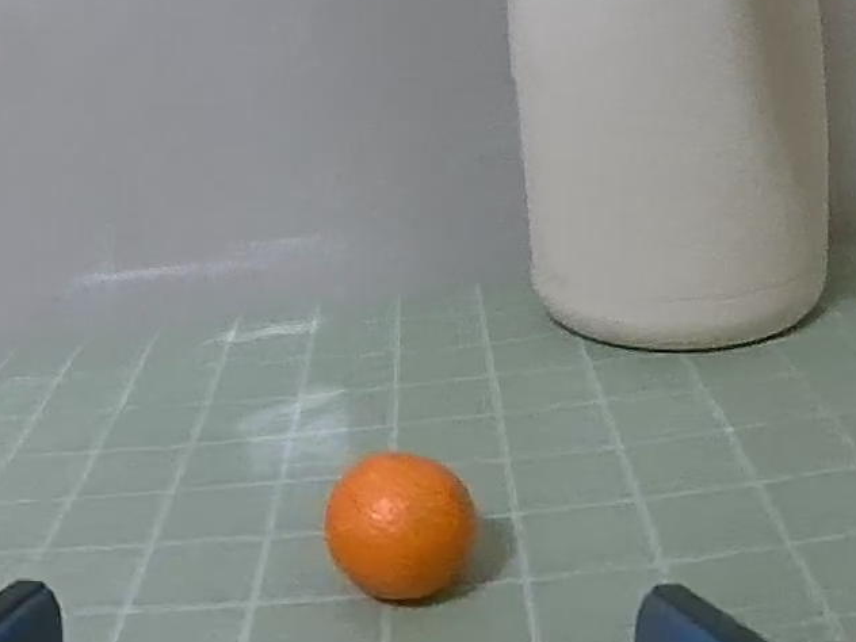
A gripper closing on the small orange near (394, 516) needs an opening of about 37 mm.
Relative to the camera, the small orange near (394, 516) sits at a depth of 242 mm.
